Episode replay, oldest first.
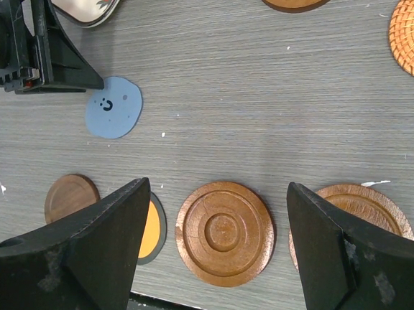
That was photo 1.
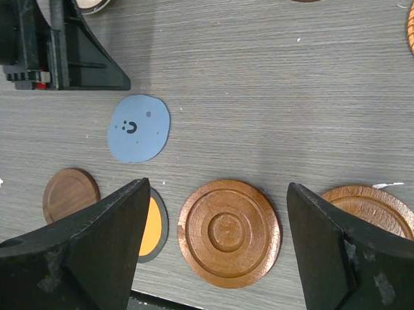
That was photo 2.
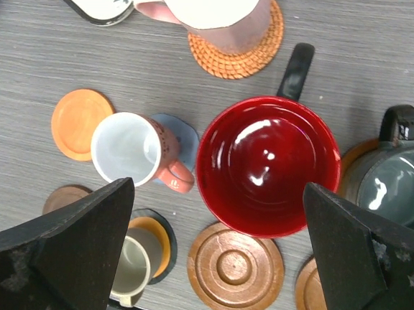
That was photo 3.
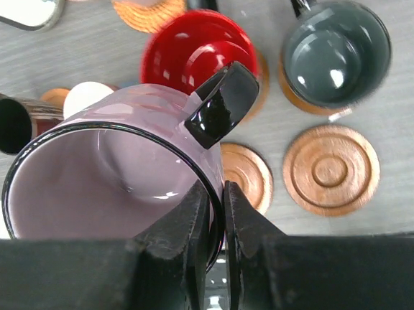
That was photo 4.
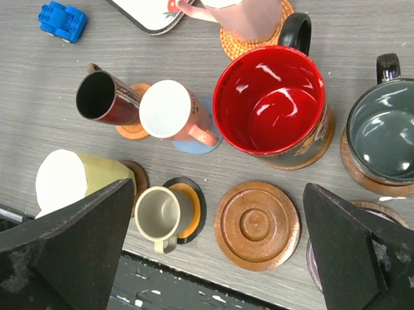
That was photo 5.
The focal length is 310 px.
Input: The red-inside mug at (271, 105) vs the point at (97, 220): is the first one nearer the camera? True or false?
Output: False.
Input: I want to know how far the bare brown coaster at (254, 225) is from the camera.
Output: 15.2 inches.
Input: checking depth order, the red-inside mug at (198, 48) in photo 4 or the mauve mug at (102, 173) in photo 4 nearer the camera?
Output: The mauve mug.
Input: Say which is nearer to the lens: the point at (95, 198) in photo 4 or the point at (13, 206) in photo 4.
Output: The point at (13, 206) in photo 4.
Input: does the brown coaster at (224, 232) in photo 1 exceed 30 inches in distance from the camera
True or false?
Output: False.
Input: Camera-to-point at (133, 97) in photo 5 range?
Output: 17.1 inches.
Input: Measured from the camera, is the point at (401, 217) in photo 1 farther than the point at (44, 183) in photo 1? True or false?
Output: False.
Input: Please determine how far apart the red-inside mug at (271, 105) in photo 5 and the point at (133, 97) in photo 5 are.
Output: 7.4 inches.
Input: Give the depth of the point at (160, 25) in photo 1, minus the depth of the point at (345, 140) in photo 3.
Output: 2.9 inches.
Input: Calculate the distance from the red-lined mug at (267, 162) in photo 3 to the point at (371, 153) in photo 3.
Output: 3.9 inches.
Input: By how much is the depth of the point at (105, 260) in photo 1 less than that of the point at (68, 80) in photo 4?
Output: 13.3 inches.
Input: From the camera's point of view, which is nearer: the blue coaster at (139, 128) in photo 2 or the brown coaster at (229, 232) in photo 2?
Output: The brown coaster.
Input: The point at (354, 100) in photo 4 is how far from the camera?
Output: 10.4 inches.
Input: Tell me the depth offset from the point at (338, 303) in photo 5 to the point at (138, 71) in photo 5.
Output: 15.8 inches.
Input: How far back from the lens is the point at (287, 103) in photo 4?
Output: 14.4 inches.
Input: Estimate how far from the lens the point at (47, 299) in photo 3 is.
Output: 3.2 inches.
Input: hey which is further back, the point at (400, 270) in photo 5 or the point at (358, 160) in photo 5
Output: The point at (358, 160) in photo 5.
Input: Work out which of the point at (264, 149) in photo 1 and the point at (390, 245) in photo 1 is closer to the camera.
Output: The point at (390, 245) in photo 1.
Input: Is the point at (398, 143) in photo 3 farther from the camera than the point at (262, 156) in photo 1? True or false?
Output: False.
